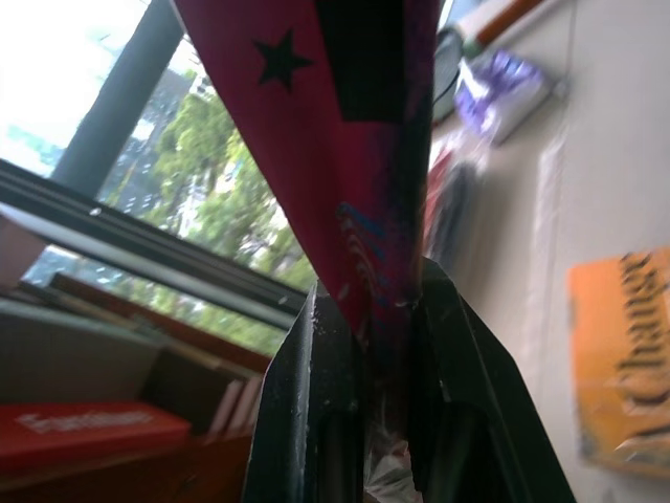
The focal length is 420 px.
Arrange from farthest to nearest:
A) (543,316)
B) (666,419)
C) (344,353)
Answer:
(543,316)
(666,419)
(344,353)

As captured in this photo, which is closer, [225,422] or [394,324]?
[394,324]

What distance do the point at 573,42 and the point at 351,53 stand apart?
0.59m

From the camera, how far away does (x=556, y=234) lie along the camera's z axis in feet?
1.29

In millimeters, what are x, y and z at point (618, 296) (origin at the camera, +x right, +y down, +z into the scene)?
(210, 32, 301)

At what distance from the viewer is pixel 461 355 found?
0.201ft

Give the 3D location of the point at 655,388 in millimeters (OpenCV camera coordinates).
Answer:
(204, 86, 258)

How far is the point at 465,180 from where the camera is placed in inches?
19.44

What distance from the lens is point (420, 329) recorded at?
0.07 m

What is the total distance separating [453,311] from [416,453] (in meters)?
0.03

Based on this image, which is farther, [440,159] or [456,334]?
[440,159]

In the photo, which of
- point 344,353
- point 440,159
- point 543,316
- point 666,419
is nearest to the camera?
point 344,353

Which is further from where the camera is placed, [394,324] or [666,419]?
[666,419]

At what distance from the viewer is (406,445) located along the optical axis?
0.07 metres

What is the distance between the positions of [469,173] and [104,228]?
0.61 m

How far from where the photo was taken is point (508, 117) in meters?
0.47

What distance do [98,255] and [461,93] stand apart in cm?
67.5

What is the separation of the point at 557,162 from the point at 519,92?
0.342 feet

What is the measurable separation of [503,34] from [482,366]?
701mm

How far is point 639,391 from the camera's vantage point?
264 mm

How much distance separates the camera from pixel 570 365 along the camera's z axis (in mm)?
323

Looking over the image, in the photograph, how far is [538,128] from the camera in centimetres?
47.6

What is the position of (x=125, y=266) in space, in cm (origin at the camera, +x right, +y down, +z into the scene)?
(-39.4, 2.6, 77.3)
